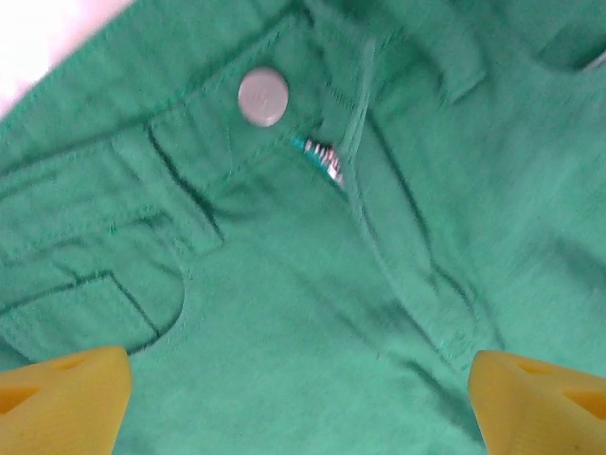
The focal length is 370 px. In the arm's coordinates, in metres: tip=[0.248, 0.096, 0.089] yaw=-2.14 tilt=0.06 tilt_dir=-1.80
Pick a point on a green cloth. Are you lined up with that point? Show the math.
Green cloth: pixel (294, 315)
Going straight down, the gripper lands at: (289, 243)
Gap right in the image: about 0.002 m
Gap up in the image: about -0.038 m
Image right, in the arm's axes = (cos(yaw), sin(yaw)) = (cos(-2.14), sin(-2.14)) = (-0.539, -0.842)
Image up, in the arm's axes = (-sin(yaw), cos(yaw)) = (0.842, -0.539)
Move = gap right * image right + gap up * image up = 0.002 * (-0.539, -0.842) + (-0.038) * (0.842, -0.539) = (-0.033, 0.019) m
New position = tip + move = (0.248, 0.096) + (-0.033, 0.019) = (0.215, 0.115) m
Distance to move = sqrt((-0.033)^2 + 0.019^2) = 0.038 m
Lined up (within 0.02 m)? 0.038 >= 0.02, so no
